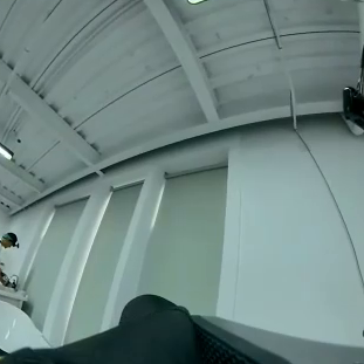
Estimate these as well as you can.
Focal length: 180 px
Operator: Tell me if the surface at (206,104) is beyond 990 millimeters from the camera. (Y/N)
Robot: Y
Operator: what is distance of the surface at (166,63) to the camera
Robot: Close to 144.7 centimeters.
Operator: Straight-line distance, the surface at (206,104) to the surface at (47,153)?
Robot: ~261.1 centimeters
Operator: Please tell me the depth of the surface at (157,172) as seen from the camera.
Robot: 194.6 centimeters.
